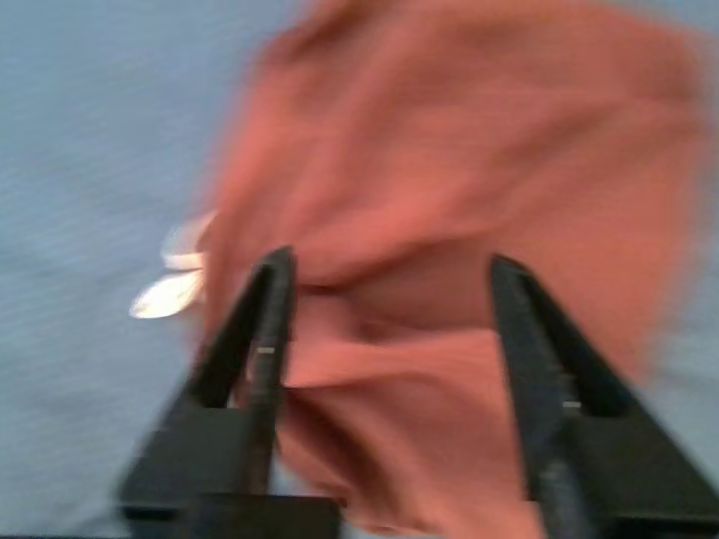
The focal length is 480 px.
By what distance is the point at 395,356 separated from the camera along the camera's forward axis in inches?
8.00

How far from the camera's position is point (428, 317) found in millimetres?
218

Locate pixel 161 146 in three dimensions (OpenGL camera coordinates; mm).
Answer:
(-115, 71, -276)

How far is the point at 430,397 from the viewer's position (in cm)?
20.8

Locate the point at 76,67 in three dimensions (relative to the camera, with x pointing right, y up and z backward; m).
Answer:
(-0.172, 0.123, -0.287)

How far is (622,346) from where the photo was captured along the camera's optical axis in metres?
0.247

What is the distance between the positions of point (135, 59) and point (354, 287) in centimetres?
19.2

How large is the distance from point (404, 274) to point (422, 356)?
0.039 m

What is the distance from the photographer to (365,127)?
0.796 feet

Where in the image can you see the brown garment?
[467, 149]

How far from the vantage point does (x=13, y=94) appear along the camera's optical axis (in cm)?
29.8

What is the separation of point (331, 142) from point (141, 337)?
15.8 cm

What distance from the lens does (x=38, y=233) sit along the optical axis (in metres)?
0.297

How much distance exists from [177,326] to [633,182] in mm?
257

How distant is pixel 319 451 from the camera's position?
0.209 metres
